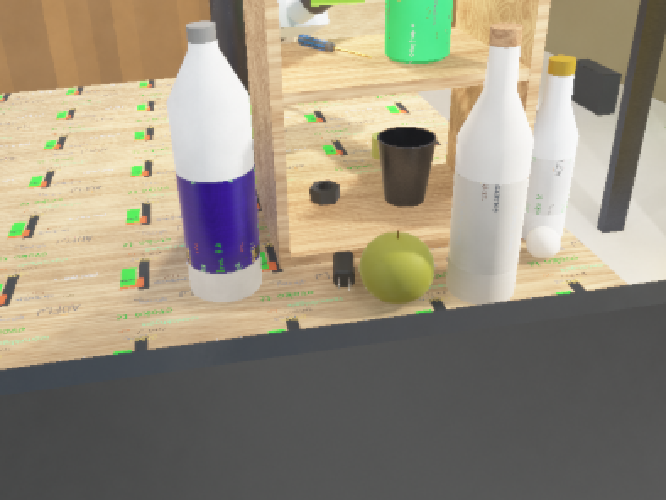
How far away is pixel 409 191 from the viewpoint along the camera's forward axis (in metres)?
0.938

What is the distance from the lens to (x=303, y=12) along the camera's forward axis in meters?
1.078

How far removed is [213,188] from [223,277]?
0.374 feet

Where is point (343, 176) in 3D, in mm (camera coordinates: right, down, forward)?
(16, -115, 1043)

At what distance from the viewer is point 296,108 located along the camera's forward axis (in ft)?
4.440

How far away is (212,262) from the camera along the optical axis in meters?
0.757

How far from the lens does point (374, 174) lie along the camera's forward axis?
1.046 meters

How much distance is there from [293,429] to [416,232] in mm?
550

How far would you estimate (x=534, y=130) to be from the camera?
2.742ft

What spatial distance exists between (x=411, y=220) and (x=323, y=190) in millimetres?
142

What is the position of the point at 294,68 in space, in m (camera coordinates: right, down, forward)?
(-0.047, -0.223, 0.814)

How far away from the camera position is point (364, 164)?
1113 mm

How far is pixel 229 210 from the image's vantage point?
72.7 cm

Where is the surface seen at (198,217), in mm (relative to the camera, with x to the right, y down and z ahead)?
(-147, -37, 729)

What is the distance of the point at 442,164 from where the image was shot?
1075mm
